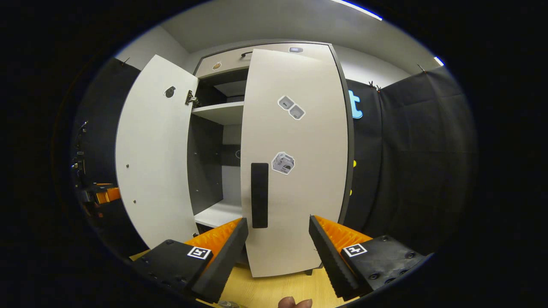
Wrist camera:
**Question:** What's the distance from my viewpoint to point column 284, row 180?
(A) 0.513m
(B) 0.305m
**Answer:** B

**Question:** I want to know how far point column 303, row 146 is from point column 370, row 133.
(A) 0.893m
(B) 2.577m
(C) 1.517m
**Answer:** A

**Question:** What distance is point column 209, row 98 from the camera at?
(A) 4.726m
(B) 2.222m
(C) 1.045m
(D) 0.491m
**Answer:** D

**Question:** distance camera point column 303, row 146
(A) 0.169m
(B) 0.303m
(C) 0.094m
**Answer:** B

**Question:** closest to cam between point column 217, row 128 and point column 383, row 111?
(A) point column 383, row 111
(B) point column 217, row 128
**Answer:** B

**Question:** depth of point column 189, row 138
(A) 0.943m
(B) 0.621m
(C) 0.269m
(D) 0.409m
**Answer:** D

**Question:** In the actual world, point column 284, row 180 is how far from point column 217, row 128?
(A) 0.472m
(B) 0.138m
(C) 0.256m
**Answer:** A

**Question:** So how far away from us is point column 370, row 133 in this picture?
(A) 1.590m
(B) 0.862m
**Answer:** B

